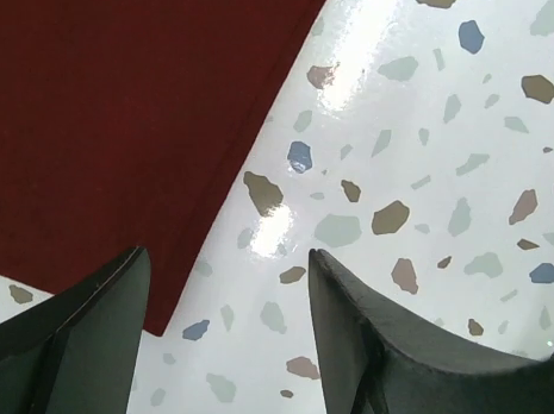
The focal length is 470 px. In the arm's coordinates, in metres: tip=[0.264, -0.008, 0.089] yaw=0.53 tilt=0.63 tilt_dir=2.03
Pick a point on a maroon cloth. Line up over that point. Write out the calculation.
Maroon cloth: at (80, 52)
Going straight down, the gripper lands at: (225, 196)
Error right in the image ~ -0.064 m
Error up in the image ~ 0.067 m
Image right, in the arm's axes = (cos(yaw), sin(yaw)) = (cos(0.53), sin(0.53)) = (0.863, 0.506)
Image up, in the arm's axes = (-sin(yaw), cos(yaw)) = (-0.506, 0.863)
Move = error right * image right + error up * image up = -0.064 * (0.863, 0.506) + 0.067 * (-0.506, 0.863) = (-0.089, 0.025) m
Target = tip + move = (0.264, -0.008) + (-0.089, 0.025) = (0.175, 0.017) m
Distance to move = sqrt((-0.089)**2 + 0.025**2) = 0.092 m
Lined up already (within 0.02 m)? 0.092 >= 0.02, so no
